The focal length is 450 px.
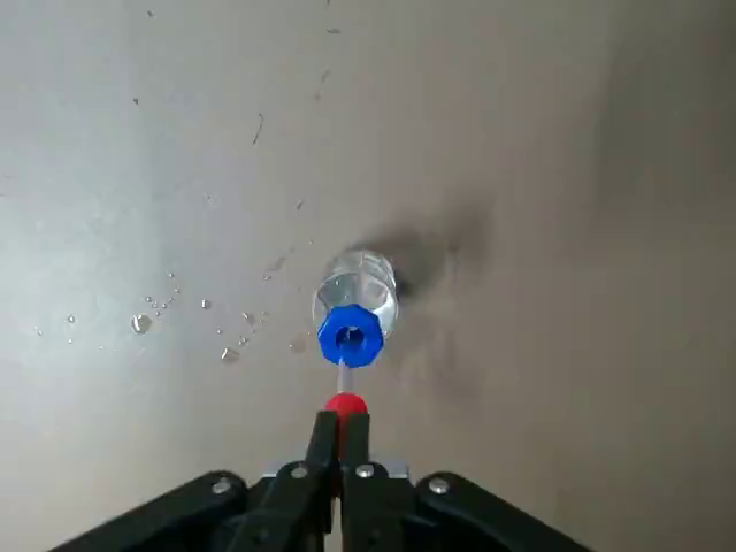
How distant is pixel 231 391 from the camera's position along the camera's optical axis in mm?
374

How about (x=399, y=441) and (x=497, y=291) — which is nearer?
(x=497, y=291)

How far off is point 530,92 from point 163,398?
373mm

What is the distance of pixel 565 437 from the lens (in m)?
0.389

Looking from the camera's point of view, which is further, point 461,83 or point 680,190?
point 680,190

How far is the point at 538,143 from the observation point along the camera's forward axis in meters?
0.313

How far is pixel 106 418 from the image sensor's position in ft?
1.253

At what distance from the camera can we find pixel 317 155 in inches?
12.43

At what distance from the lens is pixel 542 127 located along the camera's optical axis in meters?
0.310

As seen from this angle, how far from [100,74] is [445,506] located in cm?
34.2

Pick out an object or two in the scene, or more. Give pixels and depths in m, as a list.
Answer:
- blue collar (349,336): 0.249 m
- dropper bottle (353,305): 0.245 m

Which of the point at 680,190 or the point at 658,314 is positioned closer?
the point at 680,190

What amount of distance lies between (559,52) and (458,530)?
308mm

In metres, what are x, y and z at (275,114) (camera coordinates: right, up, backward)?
(-0.065, 0.113, -0.307)

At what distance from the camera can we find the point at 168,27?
291mm

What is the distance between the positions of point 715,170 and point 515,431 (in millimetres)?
254

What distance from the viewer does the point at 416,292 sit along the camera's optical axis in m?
0.347

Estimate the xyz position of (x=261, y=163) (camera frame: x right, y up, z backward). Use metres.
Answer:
(-0.077, 0.081, -0.317)
